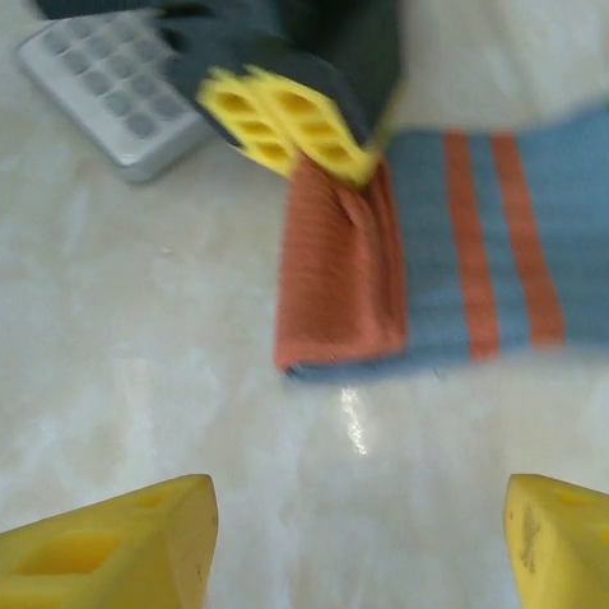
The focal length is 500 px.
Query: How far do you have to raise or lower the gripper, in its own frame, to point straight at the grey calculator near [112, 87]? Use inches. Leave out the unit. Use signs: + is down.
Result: -2.6
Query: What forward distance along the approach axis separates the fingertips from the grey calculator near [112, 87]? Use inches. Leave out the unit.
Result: 5.5
